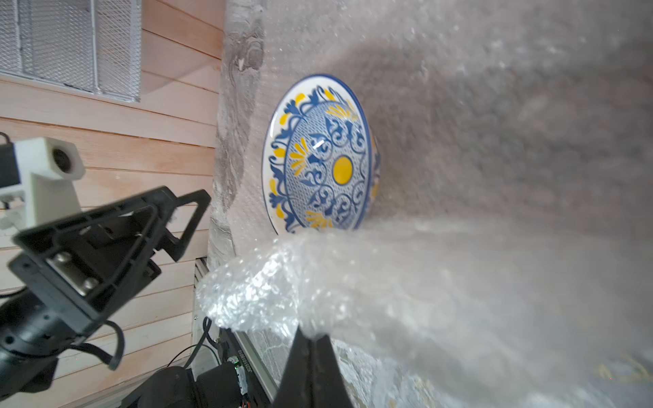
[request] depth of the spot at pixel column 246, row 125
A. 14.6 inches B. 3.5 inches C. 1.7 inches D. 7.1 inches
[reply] A.
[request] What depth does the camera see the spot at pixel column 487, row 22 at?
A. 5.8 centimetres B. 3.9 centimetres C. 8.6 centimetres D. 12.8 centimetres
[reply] D.
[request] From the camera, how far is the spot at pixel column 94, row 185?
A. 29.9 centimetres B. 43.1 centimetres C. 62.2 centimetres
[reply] B.
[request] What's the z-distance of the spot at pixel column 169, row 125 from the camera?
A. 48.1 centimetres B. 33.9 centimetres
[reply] A.
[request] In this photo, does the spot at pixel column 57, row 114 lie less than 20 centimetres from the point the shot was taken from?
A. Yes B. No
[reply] B.
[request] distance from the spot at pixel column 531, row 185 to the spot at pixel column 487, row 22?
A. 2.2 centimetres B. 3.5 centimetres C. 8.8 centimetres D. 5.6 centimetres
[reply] C.
